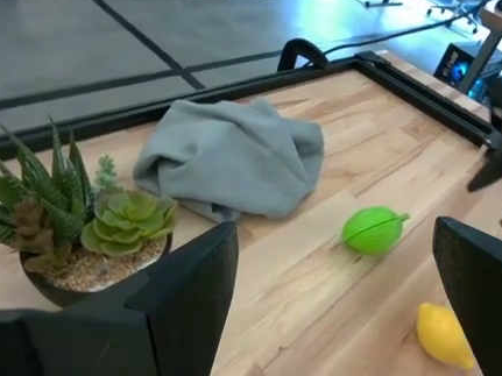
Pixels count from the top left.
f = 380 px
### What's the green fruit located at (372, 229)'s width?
Around 2.2 inches, I'd say.

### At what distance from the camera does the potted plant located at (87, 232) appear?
Looks like 10.5 inches.

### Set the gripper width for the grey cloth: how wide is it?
Probably around 7.8 inches.

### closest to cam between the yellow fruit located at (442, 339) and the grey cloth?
The yellow fruit is closer.

